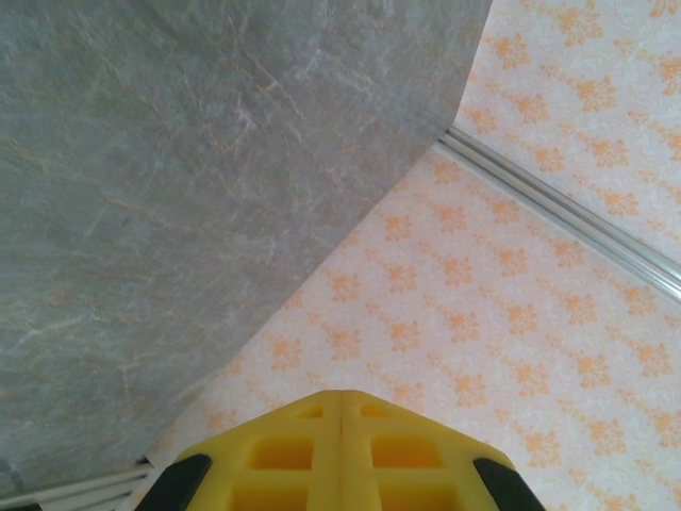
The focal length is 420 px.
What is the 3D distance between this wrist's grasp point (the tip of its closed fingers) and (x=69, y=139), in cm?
18.6

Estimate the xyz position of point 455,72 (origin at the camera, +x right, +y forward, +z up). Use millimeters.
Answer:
(161, 557, 245)

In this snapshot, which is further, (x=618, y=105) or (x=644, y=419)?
(x=644, y=419)

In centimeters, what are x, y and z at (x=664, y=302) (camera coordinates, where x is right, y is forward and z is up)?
(51.9, 65.3, -7.3)

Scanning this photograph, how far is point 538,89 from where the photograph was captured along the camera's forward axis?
58.8cm

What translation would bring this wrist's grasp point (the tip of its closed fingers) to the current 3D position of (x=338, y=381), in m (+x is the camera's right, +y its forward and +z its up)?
(0.004, 0.545, -0.156)

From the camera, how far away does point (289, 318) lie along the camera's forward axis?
0.677 m

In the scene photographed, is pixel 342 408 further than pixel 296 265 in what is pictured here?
No

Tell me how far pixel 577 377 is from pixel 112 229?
65.2 centimetres

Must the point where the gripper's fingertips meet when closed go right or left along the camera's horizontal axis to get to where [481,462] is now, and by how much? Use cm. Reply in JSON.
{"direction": "right", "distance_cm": 2.1}

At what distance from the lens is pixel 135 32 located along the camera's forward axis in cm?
18.9

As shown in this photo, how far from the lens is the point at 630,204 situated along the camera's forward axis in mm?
626

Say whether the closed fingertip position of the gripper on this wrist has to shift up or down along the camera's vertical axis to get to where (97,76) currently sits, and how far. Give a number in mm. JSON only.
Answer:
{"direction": "up", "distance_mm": 116}

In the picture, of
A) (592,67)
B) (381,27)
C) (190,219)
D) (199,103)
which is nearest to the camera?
(199,103)

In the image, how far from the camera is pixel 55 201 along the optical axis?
21.1 cm

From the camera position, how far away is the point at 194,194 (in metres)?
0.292

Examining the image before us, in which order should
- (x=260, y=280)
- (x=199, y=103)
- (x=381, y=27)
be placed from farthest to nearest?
(x=260, y=280)
(x=381, y=27)
(x=199, y=103)

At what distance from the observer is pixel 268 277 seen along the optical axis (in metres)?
0.492

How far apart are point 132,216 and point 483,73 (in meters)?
0.569

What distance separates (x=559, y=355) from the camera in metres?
0.636

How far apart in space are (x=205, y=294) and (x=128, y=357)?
0.278ft

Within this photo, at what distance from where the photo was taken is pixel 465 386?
0.627 meters

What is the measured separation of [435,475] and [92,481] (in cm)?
53.9

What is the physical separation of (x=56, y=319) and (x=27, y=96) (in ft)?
0.493

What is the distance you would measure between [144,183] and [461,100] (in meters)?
0.555

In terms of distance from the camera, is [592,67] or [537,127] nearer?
[592,67]

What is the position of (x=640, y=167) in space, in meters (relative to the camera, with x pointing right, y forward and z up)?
(0.418, 0.569, 0.122)
